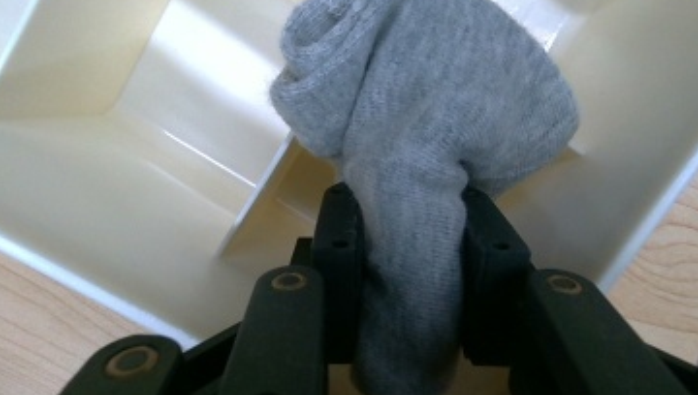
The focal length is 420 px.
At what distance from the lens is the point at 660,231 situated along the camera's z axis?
146 mm

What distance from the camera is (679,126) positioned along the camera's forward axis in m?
0.070

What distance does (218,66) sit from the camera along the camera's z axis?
0.134 meters

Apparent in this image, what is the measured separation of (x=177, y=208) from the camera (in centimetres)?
10.7

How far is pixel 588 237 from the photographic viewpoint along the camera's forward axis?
76 millimetres

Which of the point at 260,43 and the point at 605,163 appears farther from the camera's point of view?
the point at 260,43

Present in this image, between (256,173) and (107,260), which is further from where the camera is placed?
(256,173)

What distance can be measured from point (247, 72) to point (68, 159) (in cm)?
5.7

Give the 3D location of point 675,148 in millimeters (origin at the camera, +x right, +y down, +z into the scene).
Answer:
(55, -8, 68)

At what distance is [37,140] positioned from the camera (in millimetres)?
97

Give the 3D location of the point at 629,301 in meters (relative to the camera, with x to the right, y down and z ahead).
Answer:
(0.104, 0.039, 0.150)

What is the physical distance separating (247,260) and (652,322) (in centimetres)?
15.1

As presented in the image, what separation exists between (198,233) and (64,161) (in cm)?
3.3

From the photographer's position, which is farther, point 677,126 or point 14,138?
point 14,138

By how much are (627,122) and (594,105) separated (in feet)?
0.058

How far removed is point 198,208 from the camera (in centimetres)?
11.5

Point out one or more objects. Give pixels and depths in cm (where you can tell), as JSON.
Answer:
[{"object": "box", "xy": [82, 182], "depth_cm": 9.2}, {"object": "grey sock", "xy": [423, 146]}]

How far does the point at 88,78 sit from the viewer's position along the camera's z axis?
116 mm
